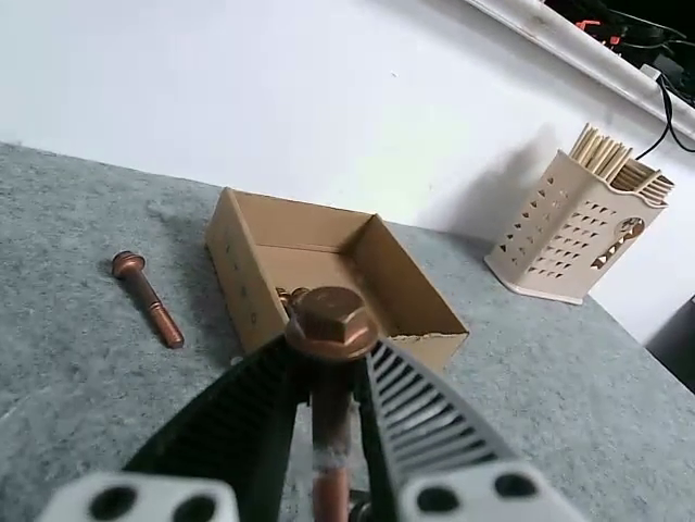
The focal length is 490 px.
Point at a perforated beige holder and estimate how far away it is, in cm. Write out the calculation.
Position in the image: (578, 223)
Edges: (532, 295), (608, 185)
Size in the image = √((608 - 532)² + (295 - 185)²) = 134 px
Real size ≈ 14.8 cm
Distance = focal length × real size / size in the image = 490 × 14.8 / 134 = 54.1 cm
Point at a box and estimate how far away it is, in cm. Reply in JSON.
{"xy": [266, 244], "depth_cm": 41.3}
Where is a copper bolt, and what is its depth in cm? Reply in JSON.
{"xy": [126, 266], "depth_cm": 30.6}
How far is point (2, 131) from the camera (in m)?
0.374
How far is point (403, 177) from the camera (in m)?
0.554
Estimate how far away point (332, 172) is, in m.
0.513
